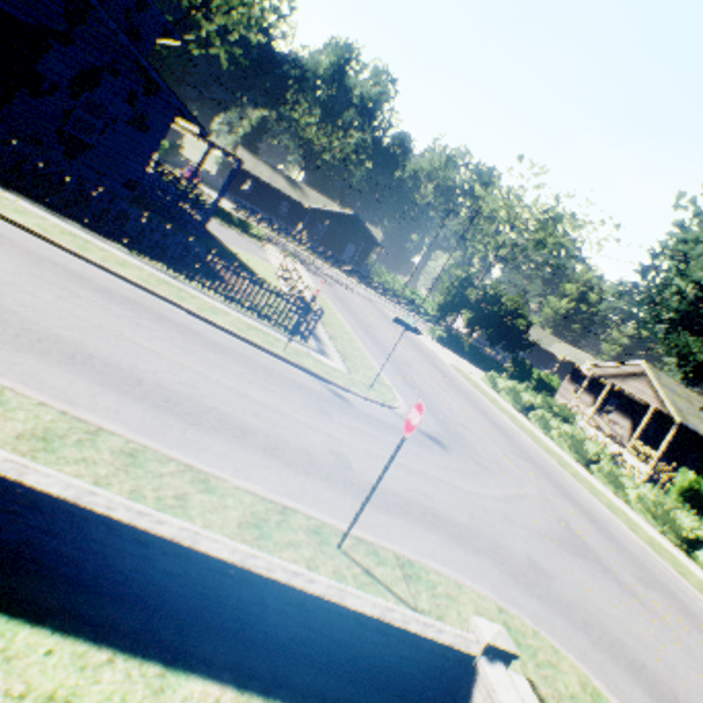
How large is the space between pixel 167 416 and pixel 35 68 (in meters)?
18.1

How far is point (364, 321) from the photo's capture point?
39.0m

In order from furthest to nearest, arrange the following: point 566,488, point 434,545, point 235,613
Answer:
point 566,488 → point 434,545 → point 235,613

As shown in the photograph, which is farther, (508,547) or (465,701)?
(508,547)

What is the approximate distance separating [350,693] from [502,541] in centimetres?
787

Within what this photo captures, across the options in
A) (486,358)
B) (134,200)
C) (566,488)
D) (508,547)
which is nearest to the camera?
(508,547)

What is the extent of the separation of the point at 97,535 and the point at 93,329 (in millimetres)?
7235

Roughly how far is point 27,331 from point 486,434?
17967mm

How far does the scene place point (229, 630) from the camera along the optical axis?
21.1 feet

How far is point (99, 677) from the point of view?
5.37m

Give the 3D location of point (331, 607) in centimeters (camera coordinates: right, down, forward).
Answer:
(-15, 244, 656)

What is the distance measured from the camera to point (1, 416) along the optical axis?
787 centimetres

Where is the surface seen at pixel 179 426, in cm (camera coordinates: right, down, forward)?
(-258, 112, 1053)

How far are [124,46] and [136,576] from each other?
22.8 metres

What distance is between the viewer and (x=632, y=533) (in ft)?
72.6

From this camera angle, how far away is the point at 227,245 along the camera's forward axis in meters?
36.5

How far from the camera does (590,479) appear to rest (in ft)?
93.6

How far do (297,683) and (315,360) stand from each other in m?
14.0

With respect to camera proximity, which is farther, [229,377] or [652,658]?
[229,377]

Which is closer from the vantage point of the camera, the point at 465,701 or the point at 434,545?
the point at 465,701

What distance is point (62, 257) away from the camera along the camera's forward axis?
52.4ft

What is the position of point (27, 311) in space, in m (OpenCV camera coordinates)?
(-5.35, -0.71, 11.58)

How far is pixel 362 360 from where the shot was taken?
24.8 meters
